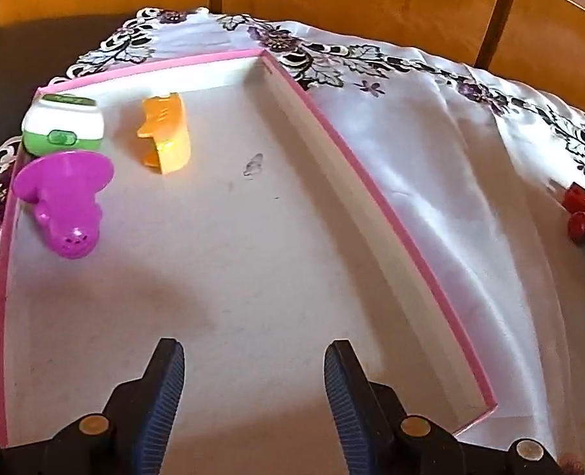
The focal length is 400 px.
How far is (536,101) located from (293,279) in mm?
432

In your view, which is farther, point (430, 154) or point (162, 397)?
point (430, 154)

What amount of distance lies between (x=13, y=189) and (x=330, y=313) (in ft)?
0.586

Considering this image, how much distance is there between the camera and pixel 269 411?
0.503 feet

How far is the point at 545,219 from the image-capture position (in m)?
0.276

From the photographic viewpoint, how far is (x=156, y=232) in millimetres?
203

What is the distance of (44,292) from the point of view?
170mm

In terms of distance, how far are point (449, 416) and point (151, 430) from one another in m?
0.138

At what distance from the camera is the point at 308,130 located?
10.05 inches

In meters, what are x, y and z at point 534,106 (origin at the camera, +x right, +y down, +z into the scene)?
(0.302, -0.161, 0.407)

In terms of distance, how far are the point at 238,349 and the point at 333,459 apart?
63 mm

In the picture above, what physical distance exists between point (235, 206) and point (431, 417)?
151 mm

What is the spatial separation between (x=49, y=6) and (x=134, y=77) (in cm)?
36.6

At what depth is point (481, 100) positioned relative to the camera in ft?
1.242

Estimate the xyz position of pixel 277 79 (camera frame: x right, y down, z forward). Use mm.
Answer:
(-9, -119, 285)

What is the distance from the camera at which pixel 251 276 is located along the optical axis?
19.4 cm

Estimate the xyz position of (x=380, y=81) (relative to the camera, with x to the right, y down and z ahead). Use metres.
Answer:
(0.086, -0.148, 0.354)

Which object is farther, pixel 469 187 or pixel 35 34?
pixel 35 34

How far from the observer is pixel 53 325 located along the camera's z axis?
16.0 cm

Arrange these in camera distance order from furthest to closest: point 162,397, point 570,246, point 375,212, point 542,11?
point 542,11, point 570,246, point 375,212, point 162,397

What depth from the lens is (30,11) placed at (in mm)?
440

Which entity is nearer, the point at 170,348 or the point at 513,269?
the point at 170,348

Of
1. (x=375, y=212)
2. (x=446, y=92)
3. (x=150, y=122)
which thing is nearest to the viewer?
(x=375, y=212)
